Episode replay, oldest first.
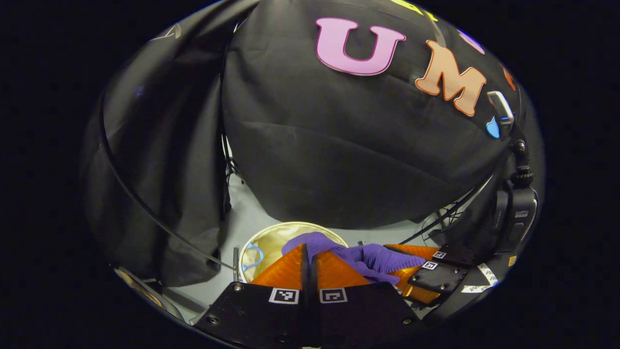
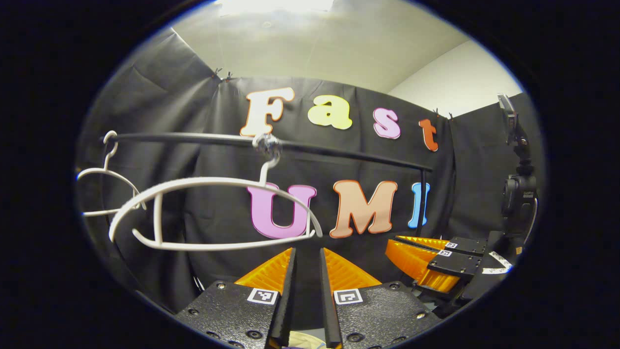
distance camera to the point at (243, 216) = 62.3 cm
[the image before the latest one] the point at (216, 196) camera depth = 58.4 cm
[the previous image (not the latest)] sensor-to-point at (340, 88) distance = 45.1 cm
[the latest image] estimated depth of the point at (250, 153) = 66.0 cm
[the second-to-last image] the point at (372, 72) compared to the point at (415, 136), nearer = the point at (372, 72)
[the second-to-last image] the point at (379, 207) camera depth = 74.1 cm
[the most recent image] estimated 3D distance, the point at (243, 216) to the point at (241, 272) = 31.7 cm
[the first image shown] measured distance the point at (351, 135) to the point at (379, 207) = 45.0 cm
